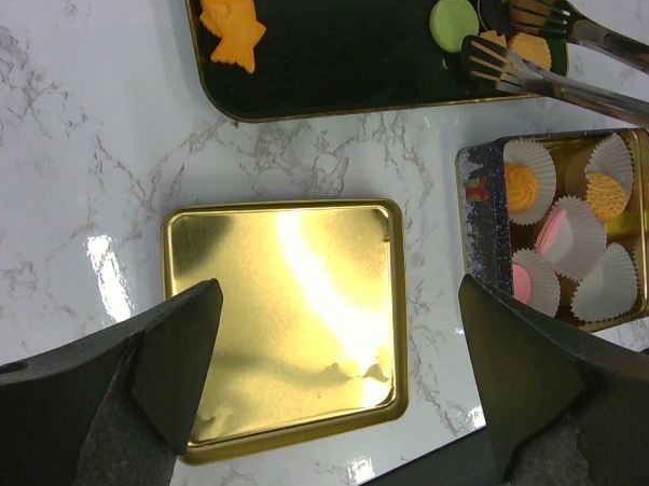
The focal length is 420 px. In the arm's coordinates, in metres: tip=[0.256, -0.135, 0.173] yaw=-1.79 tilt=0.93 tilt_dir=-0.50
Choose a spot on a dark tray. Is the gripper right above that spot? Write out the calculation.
Dark tray: at (347, 45)
Going straight down, the gripper lands at: (261, 264)
Gap right in the image ≈ 0.064 m
Gap up in the image ≈ 0.164 m
Image right, in the arm's axes = (cos(yaw), sin(yaw)) = (cos(-1.79), sin(-1.79)) = (-0.217, -0.976)
Image up, in the arm's axes = (-sin(yaw), cos(yaw)) = (0.976, -0.217)
Move = gap right · image right + gap up · image up = 0.064 · (-0.217, -0.976) + 0.164 · (0.976, -0.217) = (0.146, -0.098) m
New position = tip + move = (0.256, -0.135) + (0.146, -0.098) = (0.402, -0.233) m
Length of the move = √(0.146² + (-0.098)²) = 0.176 m
Lined up (within 0.02 m)? 0.176 ≥ 0.02, so no
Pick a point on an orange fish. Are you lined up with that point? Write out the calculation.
Orange fish: at (230, 16)
Going straight down, the gripper lands at: (261, 264)
Gap right in the image ≈ -0.024 m
Gap up in the image ≈ 0.162 m
Image right, in the arm's axes = (cos(yaw), sin(yaw)) = (cos(-1.79), sin(-1.79)) = (-0.217, -0.976)
Image up, in the arm's axes = (-sin(yaw), cos(yaw)) = (0.976, -0.217)
Move = gap right · image right + gap up · image up = -0.024 · (-0.217, -0.976) + 0.162 · (0.976, -0.217) = (0.163, -0.012) m
New position = tip + move = (0.256, -0.135) + (0.163, -0.012) = (0.419, -0.147) m
Length of the move = √(0.163² + (-0.012)²) = 0.163 m
Lined up (within 0.02 m)? 0.163 ≥ 0.02, so no
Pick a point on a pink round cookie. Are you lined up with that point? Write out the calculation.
Pink round cookie: at (555, 221)
Going straight down, the gripper lands at: (261, 264)
Gap right in the image ≈ 0.248 m
Gap up in the image ≈ 0.033 m
Image right, in the arm's axes = (cos(yaw), sin(yaw)) = (cos(-1.79), sin(-1.79)) = (-0.217, -0.976)
Image up, in the arm's axes = (-sin(yaw), cos(yaw)) = (0.976, -0.217)
Move = gap right · image right + gap up · image up = 0.248 · (-0.217, -0.976) + 0.033 · (0.976, -0.217) = (-0.022, -0.249) m
New position = tip + move = (0.256, -0.135) + (-0.022, -0.249) = (0.234, -0.384) m
Length of the move = √((-0.022)² + (-0.249)²) = 0.250 m
Lined up (within 0.02 m)? 0.250 ≥ 0.02, so no
